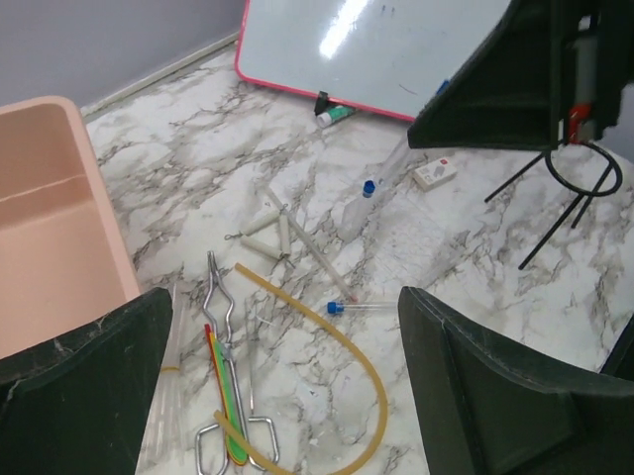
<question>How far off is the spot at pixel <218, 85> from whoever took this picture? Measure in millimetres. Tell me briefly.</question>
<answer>Relative to the camera, the spot at pixel <218, 85> sits at a depth of 678 mm.</answer>
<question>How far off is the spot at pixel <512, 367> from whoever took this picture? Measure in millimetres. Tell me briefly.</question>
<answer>Relative to the camera, the spot at pixel <512, 367> sits at a depth of 79 mm.</answer>
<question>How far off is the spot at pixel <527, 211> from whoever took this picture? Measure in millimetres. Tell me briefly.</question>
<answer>Relative to the camera, the spot at pixel <527, 211> sits at a depth of 589 mm.</answer>
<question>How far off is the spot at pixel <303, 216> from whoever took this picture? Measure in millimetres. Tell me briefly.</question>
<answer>Relative to the camera, the spot at pixel <303, 216> sits at a depth of 555 mm.</answer>
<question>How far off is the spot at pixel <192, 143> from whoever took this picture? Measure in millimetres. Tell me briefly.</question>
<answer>Relative to the camera, the spot at pixel <192, 143> sits at a depth of 607 mm.</answer>
